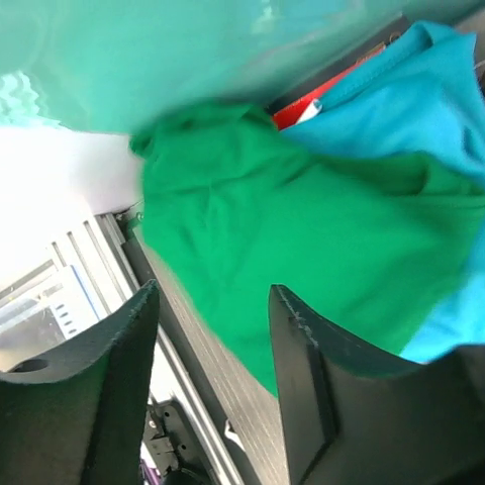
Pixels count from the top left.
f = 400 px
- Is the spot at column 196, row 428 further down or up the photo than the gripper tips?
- In the photo, the spot at column 196, row 428 appears further down.
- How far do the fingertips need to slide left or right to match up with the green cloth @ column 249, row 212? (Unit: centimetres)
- For the green cloth @ column 249, row 212: 1.9 cm right.
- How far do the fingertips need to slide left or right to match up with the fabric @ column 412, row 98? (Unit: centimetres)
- For the fabric @ column 412, row 98: 10.6 cm right.
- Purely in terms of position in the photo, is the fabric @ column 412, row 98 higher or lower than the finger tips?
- The fabric @ column 412, row 98 is higher in the photo.
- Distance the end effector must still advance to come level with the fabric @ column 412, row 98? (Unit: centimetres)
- Around 11.5 cm forward.
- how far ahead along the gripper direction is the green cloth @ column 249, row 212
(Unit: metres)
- The green cloth @ column 249, row 212 is 0.095 m ahead.
